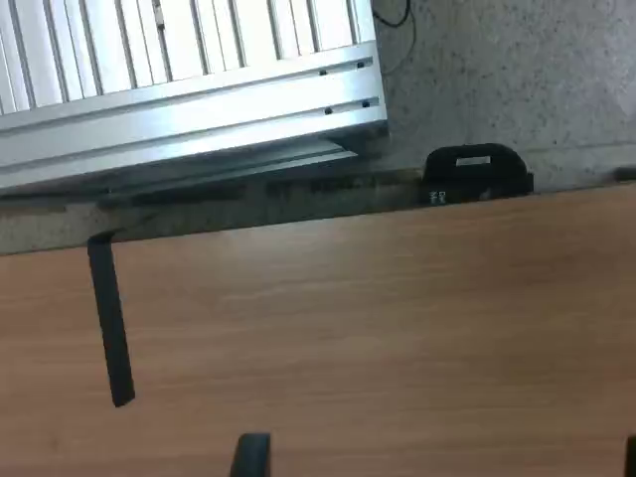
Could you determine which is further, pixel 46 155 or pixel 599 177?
pixel 599 177

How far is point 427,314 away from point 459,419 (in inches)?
3.92

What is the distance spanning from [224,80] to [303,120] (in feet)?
0.225

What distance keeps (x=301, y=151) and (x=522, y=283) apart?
2.304ft

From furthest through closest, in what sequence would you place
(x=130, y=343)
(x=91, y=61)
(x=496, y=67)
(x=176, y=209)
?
(x=176, y=209)
(x=496, y=67)
(x=130, y=343)
(x=91, y=61)

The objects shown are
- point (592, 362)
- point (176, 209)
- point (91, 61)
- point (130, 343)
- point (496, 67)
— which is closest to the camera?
point (91, 61)

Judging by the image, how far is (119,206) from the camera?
1397mm

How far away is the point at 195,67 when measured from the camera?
481 mm

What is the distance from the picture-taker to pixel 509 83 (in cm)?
126.7

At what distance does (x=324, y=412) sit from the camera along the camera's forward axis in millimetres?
564

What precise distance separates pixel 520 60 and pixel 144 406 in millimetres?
1036

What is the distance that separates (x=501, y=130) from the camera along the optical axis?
1.280 m

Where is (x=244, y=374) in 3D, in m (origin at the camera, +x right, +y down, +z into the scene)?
(-0.068, 0.125, 0.570)

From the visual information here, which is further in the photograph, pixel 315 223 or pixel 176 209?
pixel 176 209

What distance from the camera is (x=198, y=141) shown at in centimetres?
49.4

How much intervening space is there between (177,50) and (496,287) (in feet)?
1.089

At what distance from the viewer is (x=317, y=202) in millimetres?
1334

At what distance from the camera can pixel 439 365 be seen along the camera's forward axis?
54.5cm

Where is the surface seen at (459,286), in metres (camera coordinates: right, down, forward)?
(0.125, 0.041, 0.535)

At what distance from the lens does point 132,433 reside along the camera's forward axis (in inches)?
23.31

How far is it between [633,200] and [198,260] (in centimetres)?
38.0

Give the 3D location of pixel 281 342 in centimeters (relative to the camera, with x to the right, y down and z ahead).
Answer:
(-3.3, 9.5, 56.2)

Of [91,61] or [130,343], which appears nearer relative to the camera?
[91,61]
